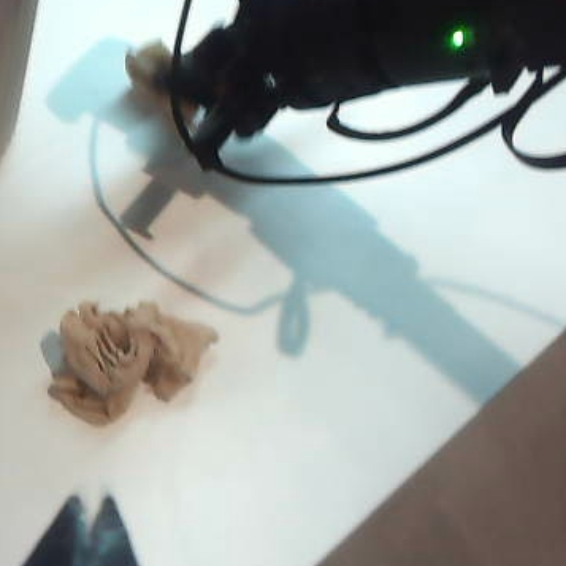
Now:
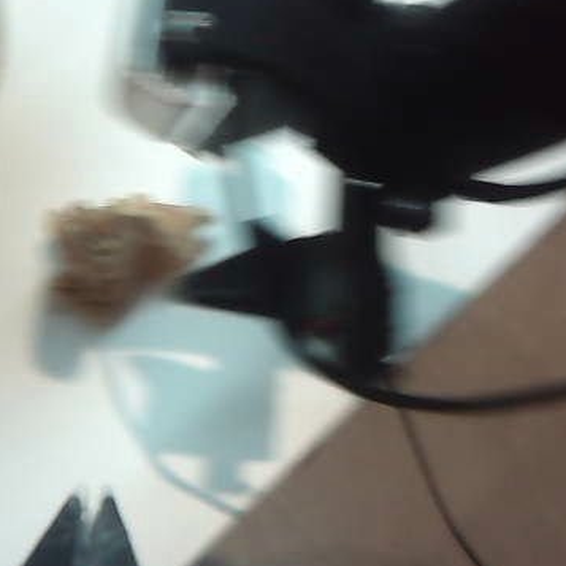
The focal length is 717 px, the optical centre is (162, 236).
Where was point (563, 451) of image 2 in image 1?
[435, 553]
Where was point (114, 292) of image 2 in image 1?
[119, 400]
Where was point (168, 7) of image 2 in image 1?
moved
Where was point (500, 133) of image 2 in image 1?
moved
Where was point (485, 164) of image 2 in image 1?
moved
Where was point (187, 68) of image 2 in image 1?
moved
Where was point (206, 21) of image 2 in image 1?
moved
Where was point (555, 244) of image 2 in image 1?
hidden
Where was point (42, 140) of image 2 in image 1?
[55, 228]
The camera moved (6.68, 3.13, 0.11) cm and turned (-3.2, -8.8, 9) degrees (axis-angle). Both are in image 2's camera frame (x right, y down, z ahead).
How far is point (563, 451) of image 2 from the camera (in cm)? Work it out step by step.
Match in image 1: (435, 553)
Lens distortion: small
Corrected for the turn = (435, 553) rotated by (3.2, 8.8, -9) degrees = (609, 472)
Parallax in x = 609 − 563 = 46 px
Pixels from centre = 609 − 162 = 447 px
Depth = (focal length × move right − pixels from centre × move ahead) / parallax = (717 × 6.68 − 447 × 0.11) / 46 = (4789.56 − 49.17) / 46 = 4740.39 / 46 = 103.1 cm
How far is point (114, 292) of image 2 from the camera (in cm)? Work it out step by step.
Match in image 1: (119, 400)
Lens distortion: small
Corrected for the turn = (119, 400) rotated by (3.2, 8.8, -9) degrees = (252, 355)
Parallax in x = 252 − 114 = 138 px
Pixels from centre = 252 − 162 = 90 px
Depth = (focal length × move right − pixels from centre × move ahead) / parallax = (717 × 6.68 − 90 × 0.11) / 138 = (4789.56 − 9.9) / 138 = 4779.66 / 138 = 34.6 cm
